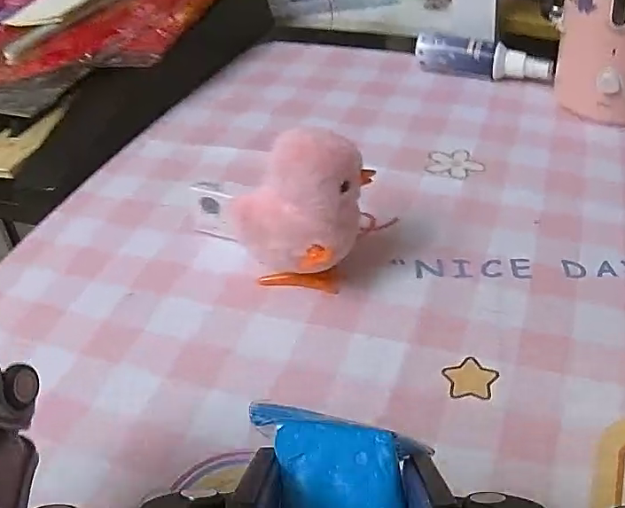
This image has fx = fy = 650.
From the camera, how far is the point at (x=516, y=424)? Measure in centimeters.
27.3

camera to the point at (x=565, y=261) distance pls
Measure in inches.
14.0

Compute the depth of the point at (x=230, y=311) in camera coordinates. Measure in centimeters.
34.3

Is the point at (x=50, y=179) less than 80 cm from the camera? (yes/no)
Yes

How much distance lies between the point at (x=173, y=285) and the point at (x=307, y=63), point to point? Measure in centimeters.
31.1

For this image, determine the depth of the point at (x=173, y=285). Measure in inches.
14.3

